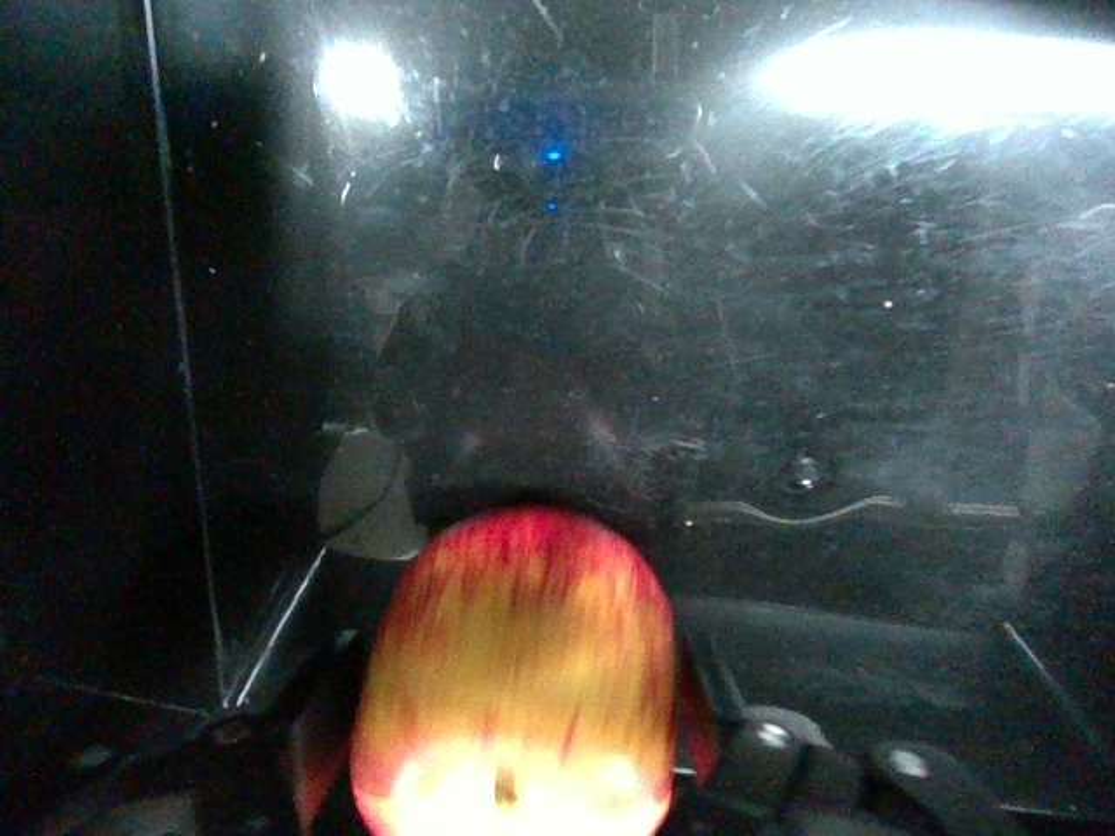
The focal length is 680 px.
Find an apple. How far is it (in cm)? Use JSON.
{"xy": [516, 713], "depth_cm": 11.6}
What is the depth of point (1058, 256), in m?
0.141
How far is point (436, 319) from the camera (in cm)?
15.1
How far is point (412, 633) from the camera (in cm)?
12.8
